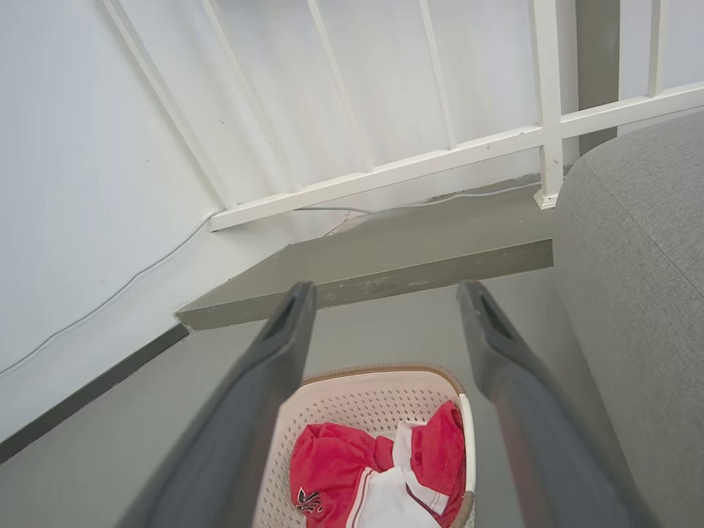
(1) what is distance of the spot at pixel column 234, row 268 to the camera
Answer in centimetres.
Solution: 105.0 cm or so.
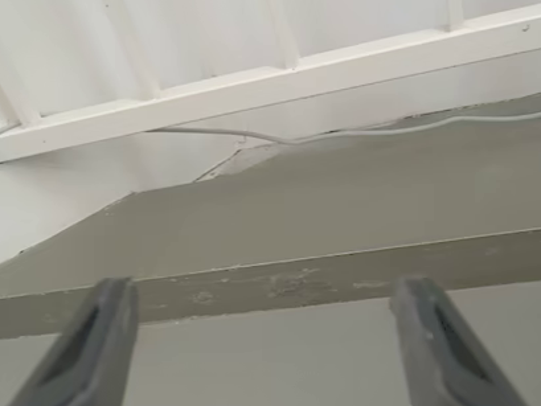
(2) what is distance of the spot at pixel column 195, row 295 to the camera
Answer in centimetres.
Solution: 83.8 cm or so.
